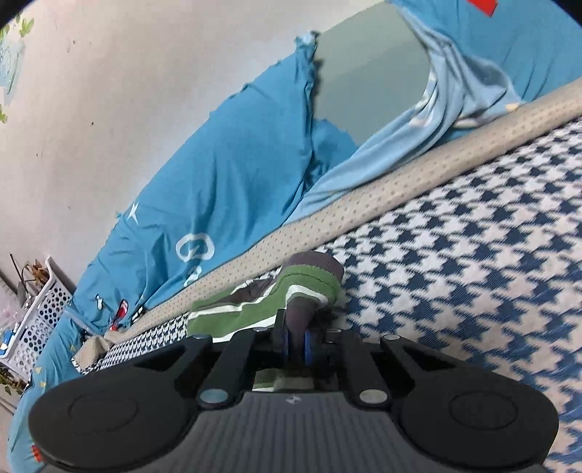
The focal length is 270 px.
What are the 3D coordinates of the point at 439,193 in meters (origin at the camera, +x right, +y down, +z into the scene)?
(0.121, -0.049, 0.198)

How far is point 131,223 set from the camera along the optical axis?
0.383m

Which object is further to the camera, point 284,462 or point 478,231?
point 478,231

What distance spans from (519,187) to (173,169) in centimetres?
37.3

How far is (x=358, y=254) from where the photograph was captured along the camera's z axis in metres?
0.219

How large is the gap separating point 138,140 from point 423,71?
1.378ft

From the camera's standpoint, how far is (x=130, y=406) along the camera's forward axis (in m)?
0.046

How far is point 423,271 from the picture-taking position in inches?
6.53

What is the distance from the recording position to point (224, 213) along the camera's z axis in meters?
0.320

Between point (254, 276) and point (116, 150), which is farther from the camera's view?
point (116, 150)

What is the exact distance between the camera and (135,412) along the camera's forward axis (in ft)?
0.146

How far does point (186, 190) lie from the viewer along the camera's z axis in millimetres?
320

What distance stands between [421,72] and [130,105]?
411 mm

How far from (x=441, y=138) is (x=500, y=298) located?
156 millimetres

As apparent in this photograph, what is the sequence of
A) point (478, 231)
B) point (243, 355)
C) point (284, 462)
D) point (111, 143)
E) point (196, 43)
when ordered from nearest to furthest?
point (284, 462), point (243, 355), point (478, 231), point (196, 43), point (111, 143)

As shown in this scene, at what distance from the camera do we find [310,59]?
0.687 feet

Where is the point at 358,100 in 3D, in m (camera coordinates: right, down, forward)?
(0.061, -0.143, 0.221)

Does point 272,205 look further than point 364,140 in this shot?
Yes

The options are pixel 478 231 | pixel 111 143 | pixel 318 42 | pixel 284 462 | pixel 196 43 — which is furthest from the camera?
pixel 111 143

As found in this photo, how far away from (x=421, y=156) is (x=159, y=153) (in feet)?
1.249

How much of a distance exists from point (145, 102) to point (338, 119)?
1.001 ft

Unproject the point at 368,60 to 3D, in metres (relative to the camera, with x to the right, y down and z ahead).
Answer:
(0.070, -0.179, 0.198)

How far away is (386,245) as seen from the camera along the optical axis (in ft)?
0.671
